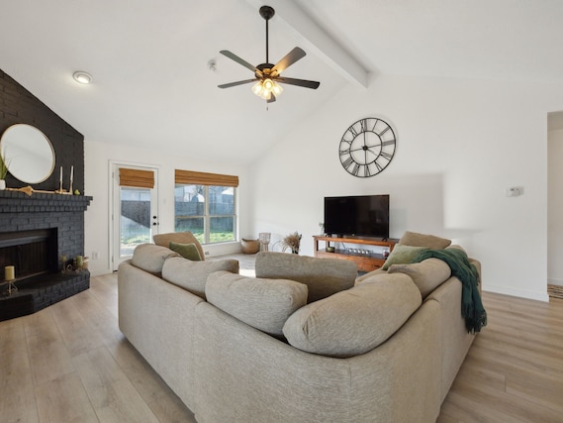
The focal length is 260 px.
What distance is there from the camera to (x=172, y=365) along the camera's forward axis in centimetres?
159

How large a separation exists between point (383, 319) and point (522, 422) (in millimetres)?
1217

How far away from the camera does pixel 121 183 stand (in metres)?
4.73

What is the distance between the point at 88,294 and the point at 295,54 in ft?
12.4

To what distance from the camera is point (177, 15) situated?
2786 millimetres

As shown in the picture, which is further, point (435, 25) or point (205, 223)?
point (205, 223)

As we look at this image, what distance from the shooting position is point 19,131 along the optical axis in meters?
3.30

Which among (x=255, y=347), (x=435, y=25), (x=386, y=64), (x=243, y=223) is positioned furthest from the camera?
(x=243, y=223)

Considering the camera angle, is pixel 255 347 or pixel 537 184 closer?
pixel 255 347

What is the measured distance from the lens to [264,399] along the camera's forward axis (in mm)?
990

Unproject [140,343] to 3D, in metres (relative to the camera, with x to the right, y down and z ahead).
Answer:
(-1.04, 0.97, 1.97)

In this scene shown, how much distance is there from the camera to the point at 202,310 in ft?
4.46

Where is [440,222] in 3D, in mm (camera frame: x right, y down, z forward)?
(2378, 163, 3887)

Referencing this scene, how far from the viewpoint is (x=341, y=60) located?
3.75m

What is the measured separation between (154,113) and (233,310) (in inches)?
157

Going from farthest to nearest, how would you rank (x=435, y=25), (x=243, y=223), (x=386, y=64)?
(x=243, y=223), (x=386, y=64), (x=435, y=25)

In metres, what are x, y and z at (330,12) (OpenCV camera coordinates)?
(0.54, -2.14, 2.83)

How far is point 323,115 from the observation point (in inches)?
205

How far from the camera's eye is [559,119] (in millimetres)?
3420

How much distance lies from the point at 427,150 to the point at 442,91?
845 mm

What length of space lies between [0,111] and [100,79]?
3.66ft

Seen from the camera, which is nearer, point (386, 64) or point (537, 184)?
point (537, 184)

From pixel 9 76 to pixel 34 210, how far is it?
1.60 metres
